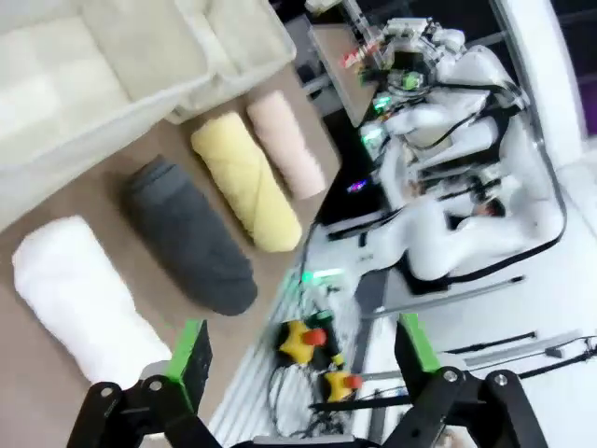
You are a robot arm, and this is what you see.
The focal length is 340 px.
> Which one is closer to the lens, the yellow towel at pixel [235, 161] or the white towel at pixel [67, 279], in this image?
white towel
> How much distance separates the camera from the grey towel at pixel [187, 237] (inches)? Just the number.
13.7
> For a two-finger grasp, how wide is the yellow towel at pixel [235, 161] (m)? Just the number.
0.076
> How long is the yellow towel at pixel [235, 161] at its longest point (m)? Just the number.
0.226
